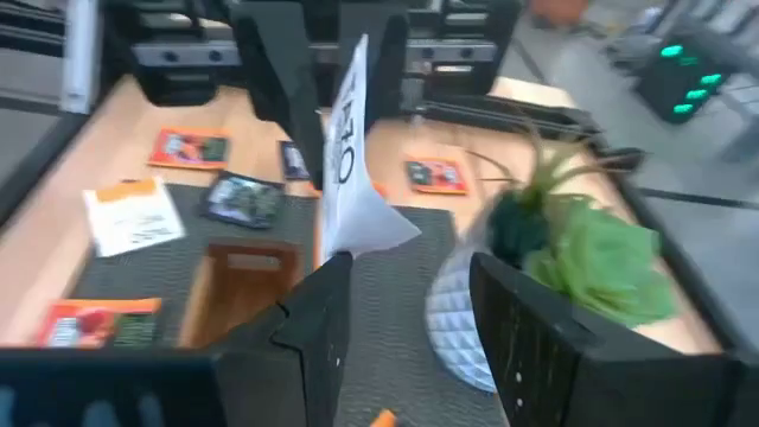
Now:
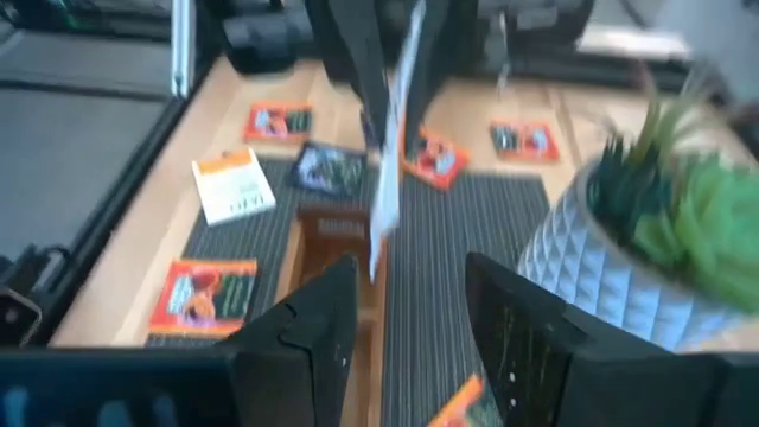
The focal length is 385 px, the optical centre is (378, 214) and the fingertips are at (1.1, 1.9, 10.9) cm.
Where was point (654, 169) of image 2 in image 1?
[538, 209]
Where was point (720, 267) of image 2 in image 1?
[592, 300]
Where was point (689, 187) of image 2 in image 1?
[566, 227]
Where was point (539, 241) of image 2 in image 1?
[446, 274]
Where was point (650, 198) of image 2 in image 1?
[535, 237]
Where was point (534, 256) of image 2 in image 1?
[442, 289]
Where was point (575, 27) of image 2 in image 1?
[487, 75]
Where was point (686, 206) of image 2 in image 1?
[564, 245]
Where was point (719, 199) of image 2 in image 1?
[589, 239]
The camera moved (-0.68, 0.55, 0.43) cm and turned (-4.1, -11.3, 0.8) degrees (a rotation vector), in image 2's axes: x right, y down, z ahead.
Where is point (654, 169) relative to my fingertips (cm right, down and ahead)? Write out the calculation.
Same point in image 1: (538, 209)
Lens distortion: small, but the parallax is too slight for a reliable depth
Depth by eye ~ 22.5 cm
Right of the camera ~ 16.3 cm
Down from the camera ~ -2.7 cm
Offset = (right, down, depth) - fingertips = (16.3, -2.7, 22.5) - (1.1, 1.9, 10.9) = (15.2, -4.6, 11.6) cm
Between the fingers? no
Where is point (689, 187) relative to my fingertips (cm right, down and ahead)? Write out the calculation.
Same point in image 1: (566, 227)
Lens distortion: small, but the parallax is too slight for a reliable depth
Depth by eye ~ 21.4 cm
Right of the camera ~ 17.5 cm
Down from the camera ~ -1.5 cm
Offset = (right, down, depth) - fingertips = (17.5, -1.5, 21.4) - (1.1, 1.9, 10.9) = (16.4, -3.4, 10.5) cm
Between the fingers? no
